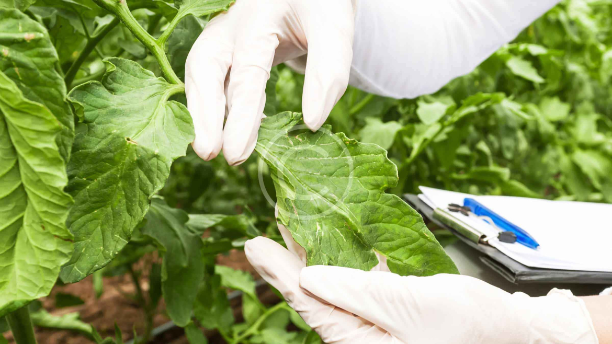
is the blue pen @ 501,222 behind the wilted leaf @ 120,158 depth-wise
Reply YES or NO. YES
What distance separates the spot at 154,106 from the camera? 41.1 cm.
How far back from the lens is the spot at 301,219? Maybe 42.5 cm.
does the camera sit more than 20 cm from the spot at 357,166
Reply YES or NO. YES
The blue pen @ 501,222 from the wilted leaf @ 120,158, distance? approx 36.1 cm
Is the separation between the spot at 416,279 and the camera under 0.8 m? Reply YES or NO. YES
